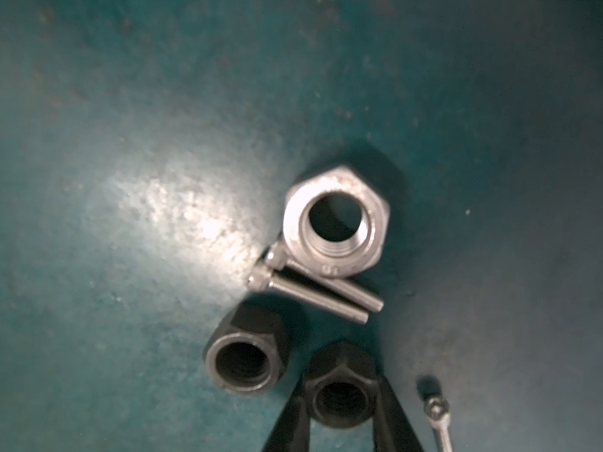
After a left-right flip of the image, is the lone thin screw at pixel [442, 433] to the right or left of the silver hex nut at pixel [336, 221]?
left
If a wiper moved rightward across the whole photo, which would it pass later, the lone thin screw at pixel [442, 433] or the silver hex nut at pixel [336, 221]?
the lone thin screw
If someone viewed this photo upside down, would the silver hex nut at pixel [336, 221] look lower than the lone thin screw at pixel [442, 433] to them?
yes
